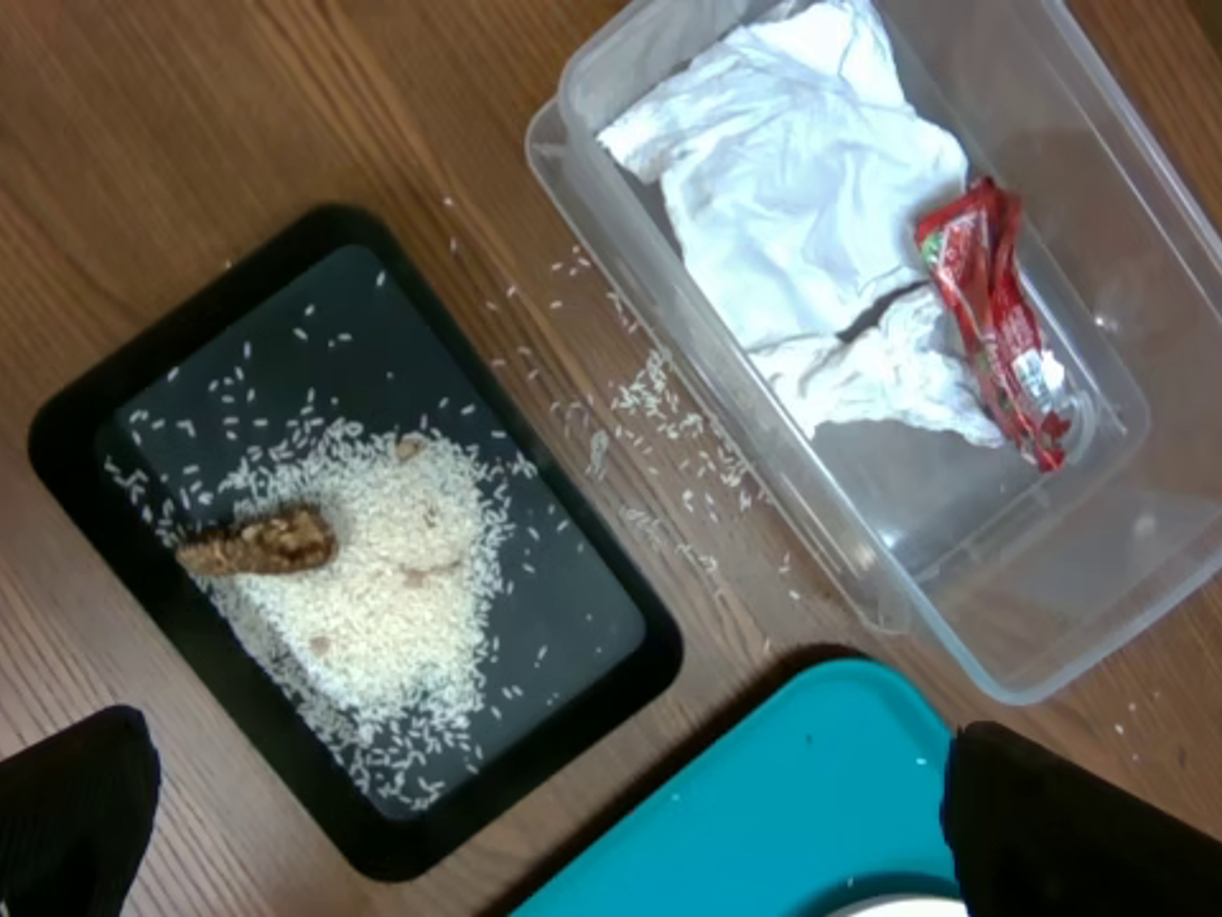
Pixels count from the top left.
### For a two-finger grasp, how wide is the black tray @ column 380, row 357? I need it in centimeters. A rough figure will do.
20 cm.

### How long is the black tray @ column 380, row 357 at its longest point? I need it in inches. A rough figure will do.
11 in.

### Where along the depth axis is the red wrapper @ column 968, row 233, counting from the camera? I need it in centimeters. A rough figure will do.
38 cm.

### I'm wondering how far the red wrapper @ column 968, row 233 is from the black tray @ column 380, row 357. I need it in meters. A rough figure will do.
0.28 m.

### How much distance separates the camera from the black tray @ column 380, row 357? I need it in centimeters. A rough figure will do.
40 cm.

